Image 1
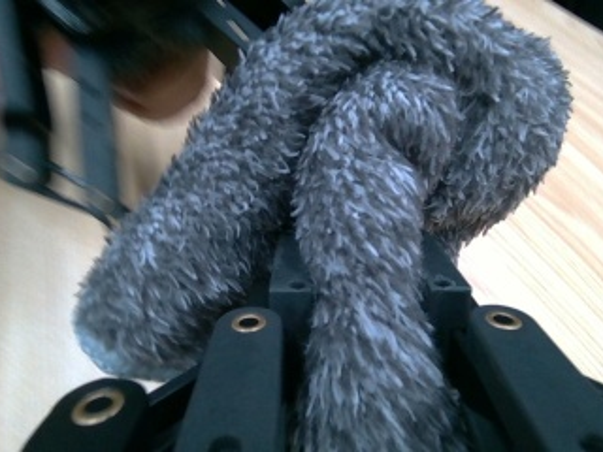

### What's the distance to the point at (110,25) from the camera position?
Around 4.9 inches.

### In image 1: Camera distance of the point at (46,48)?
Its depth is about 5.3 inches.

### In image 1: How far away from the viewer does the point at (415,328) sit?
The camera is 2.7 inches from the point at (415,328).

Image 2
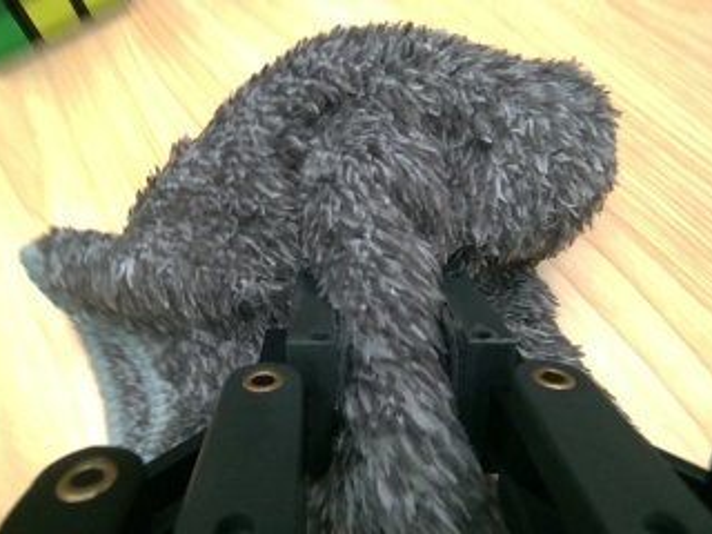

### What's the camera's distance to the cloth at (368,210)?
That's 3.4 inches.

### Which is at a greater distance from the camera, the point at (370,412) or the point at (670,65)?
Probably the point at (670,65).

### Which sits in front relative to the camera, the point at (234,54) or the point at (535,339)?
The nearer one is the point at (535,339).

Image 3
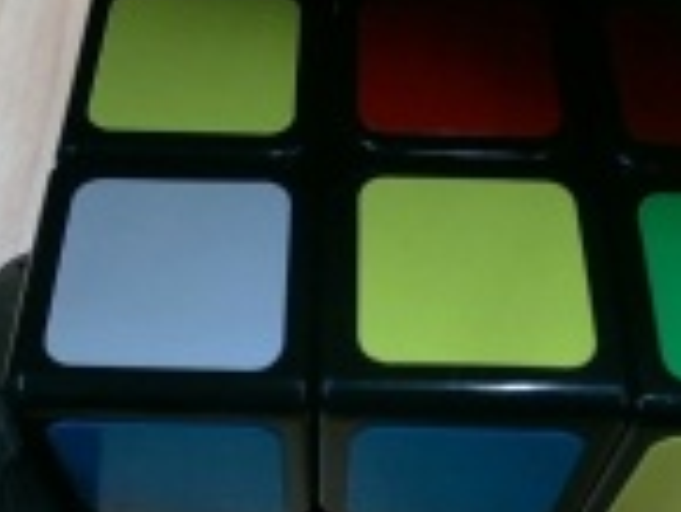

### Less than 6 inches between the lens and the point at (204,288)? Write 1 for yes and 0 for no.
1

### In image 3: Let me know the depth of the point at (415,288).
I'd say 3.0 inches.

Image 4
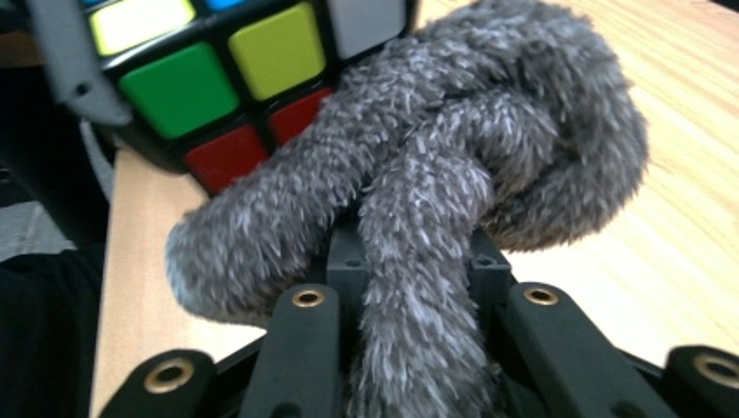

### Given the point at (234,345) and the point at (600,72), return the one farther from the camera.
The point at (234,345), by depth.

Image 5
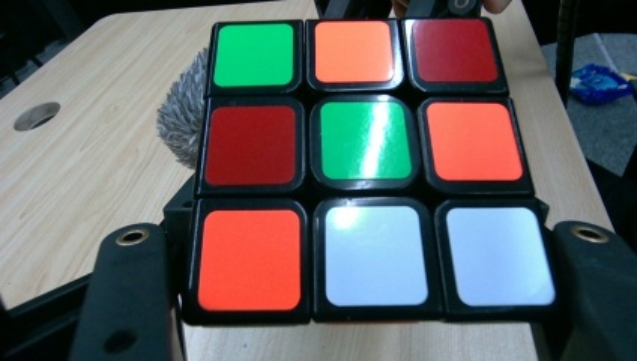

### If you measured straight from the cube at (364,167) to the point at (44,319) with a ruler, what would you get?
Approximately 2.8 inches.

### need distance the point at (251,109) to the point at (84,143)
Approximately 12.6 inches.

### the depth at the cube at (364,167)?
Maybe 2.8 inches.

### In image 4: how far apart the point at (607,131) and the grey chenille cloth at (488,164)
They're about 1.0 inches apart.

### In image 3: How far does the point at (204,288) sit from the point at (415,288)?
Estimated: 0.6 inches.

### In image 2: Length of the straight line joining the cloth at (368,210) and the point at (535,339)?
Roughly 1.7 inches in a straight line.

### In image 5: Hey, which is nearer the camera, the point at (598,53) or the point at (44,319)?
The point at (44,319) is closer to the camera.

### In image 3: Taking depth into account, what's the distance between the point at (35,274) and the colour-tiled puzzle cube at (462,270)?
I'd say 1.3 inches.

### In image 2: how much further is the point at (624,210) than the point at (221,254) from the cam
The point at (624,210) sits 2.1 inches further back.

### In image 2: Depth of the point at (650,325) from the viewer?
Around 5.1 inches.

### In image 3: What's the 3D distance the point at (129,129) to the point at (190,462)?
1.1 inches

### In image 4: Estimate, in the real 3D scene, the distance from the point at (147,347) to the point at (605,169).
8.1 inches

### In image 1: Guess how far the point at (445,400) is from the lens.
Roughly 2.6 inches from the viewpoint.

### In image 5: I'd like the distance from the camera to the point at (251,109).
Close to 3.0 inches.

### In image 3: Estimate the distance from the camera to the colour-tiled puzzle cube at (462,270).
It's about 3.0 inches away.

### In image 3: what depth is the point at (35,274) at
About 3.0 inches from the camera.

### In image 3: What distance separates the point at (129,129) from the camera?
It's roughly 3.3 inches from the lens.

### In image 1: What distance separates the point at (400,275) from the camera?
Around 2.8 inches.

